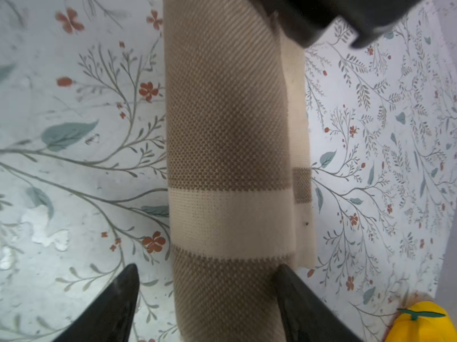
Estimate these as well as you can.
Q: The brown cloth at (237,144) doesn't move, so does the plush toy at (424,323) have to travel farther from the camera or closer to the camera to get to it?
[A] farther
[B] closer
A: B
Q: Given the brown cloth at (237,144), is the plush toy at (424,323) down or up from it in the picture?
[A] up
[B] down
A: B
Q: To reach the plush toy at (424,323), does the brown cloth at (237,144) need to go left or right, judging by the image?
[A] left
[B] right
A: B
